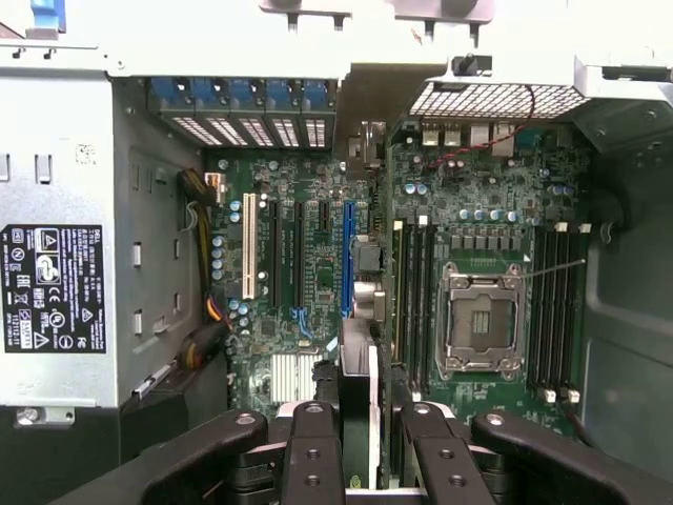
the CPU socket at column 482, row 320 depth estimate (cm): 35.5
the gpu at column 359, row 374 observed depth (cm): 12.4
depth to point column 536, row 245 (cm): 35.1
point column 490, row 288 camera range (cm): 35.3
